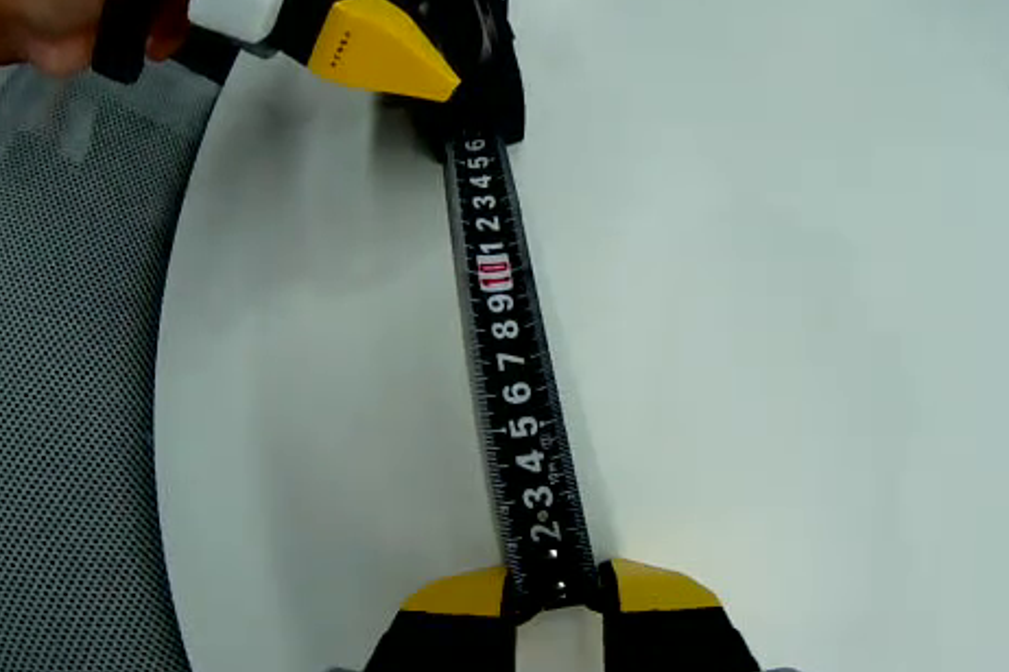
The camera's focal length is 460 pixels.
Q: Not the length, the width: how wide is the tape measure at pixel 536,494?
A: It measures about 0.023 metres.
